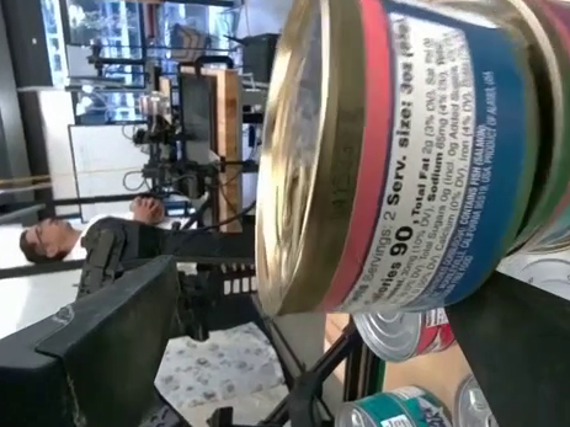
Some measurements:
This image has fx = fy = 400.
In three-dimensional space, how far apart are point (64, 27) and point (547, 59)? 4.12 m
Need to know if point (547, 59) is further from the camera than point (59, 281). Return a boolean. false
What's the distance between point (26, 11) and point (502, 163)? 4.31 m
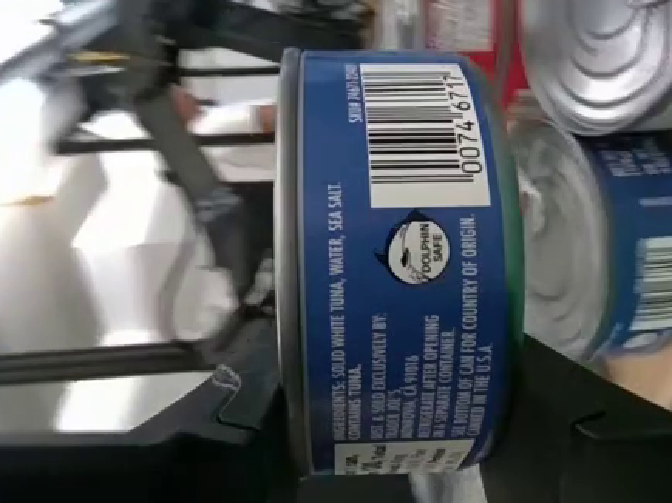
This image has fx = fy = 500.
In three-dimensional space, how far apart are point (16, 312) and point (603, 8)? 3.71 m
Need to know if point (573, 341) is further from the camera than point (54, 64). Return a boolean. false
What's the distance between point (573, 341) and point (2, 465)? 0.16 m
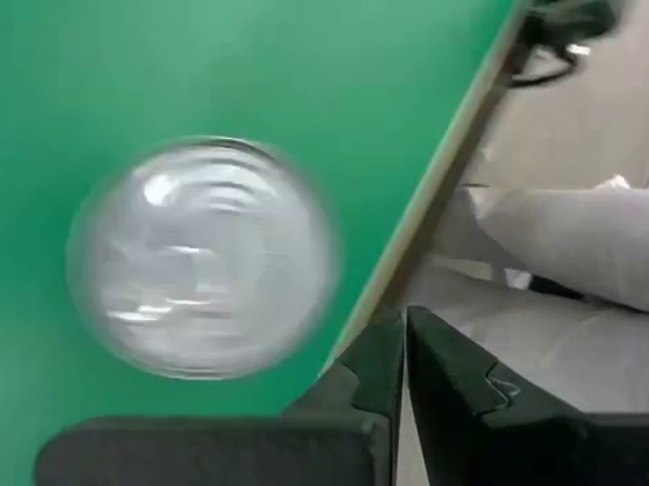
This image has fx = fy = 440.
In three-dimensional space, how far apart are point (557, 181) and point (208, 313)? 1.67 m
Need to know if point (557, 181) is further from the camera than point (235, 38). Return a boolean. true
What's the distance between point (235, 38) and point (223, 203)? 0.07 m
